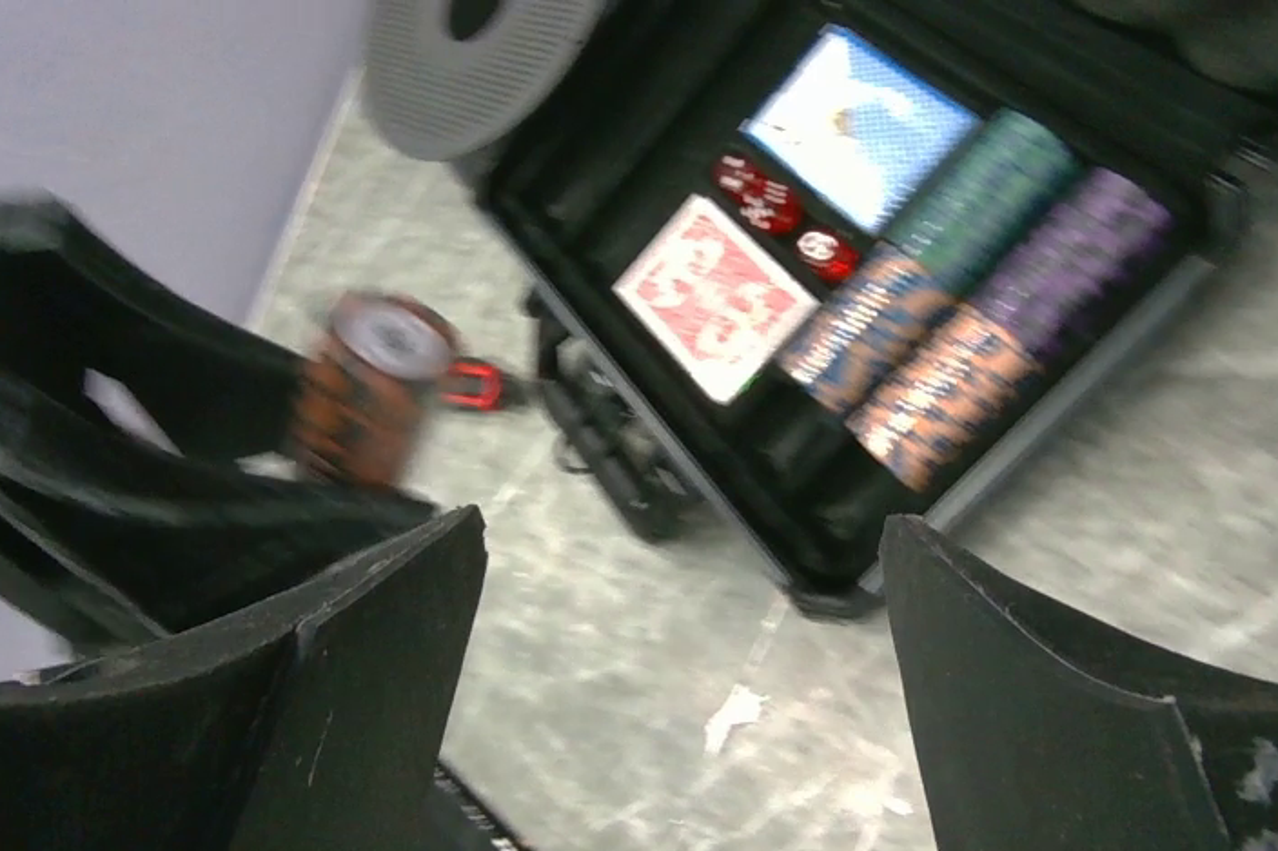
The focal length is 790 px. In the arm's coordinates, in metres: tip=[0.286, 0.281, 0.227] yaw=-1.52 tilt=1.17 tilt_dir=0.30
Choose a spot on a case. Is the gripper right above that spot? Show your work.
Case: pixel (1184, 91)
Spot straight below the gripper: (957, 580)
Error right in the picture ≈ 0.103 m
Error up in the picture ≈ 0.157 m
Picture right, in the arm's axes = (cos(yaw), sin(yaw)) = (cos(-1.52), sin(-1.52)) = (0.051, -0.999)
Picture up, in the arm's axes = (-sin(yaw), cos(yaw)) = (0.999, 0.051)
Move = error right × picture right + error up × picture up = 0.103 × (0.051, -0.999) + 0.157 × (0.999, 0.051) = (0.162, -0.095) m
Goal = tip + move = (0.286, 0.281) + (0.162, -0.095) = (0.448, 0.186) m
Distance to move = √(0.162² + (-0.095)²) = 0.188 m
Lined up (within 0.02 m)? 0.188 ≥ 0.02, so no
